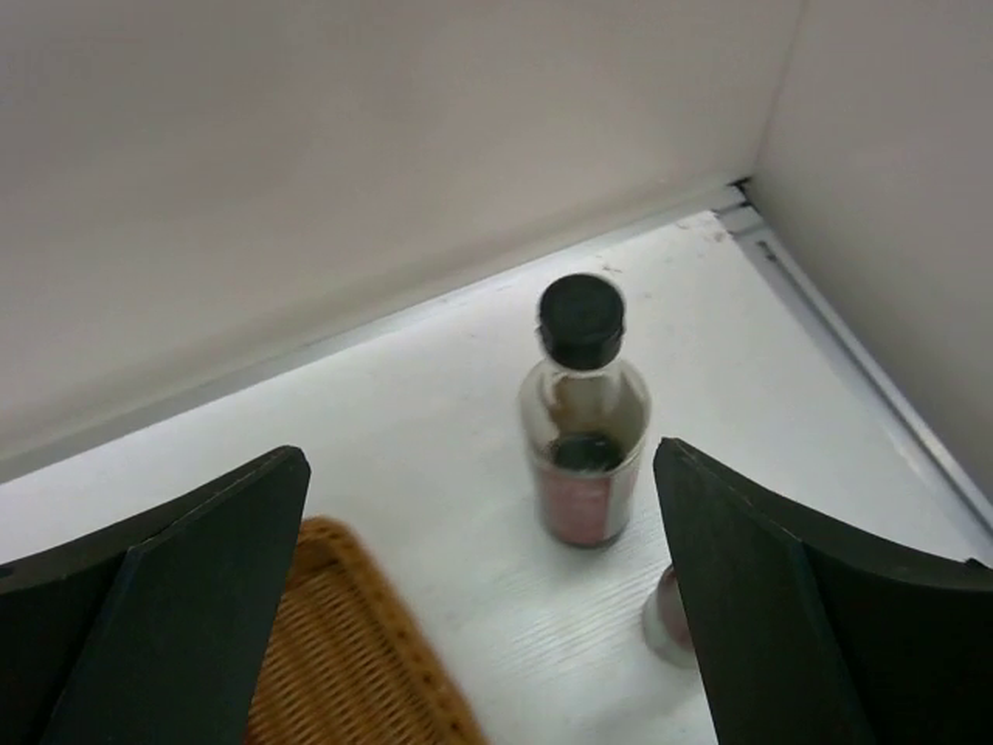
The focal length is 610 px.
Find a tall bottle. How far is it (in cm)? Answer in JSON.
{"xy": [584, 399], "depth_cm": 25.3}
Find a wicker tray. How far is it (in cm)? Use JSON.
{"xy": [349, 675], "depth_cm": 39.0}
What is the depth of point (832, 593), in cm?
6.9
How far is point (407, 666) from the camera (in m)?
0.34
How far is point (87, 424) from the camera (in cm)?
51.4
